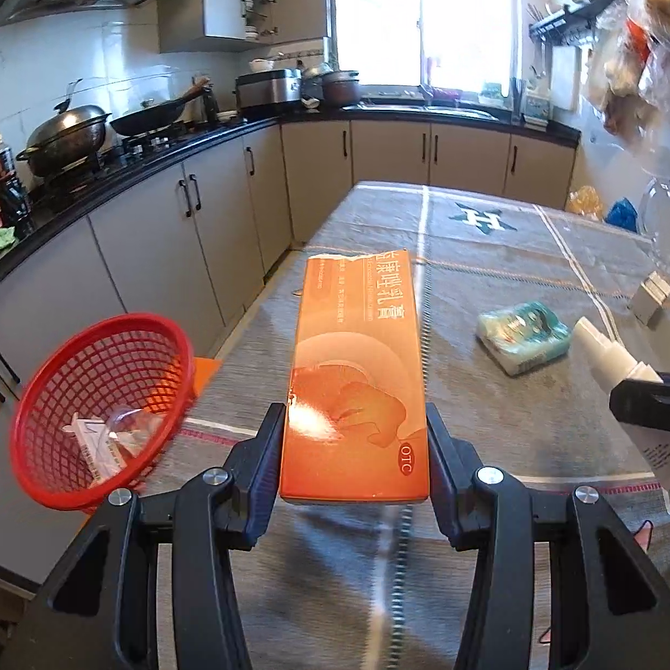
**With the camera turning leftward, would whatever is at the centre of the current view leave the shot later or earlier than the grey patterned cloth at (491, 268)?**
later

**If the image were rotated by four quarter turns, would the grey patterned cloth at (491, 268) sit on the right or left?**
right

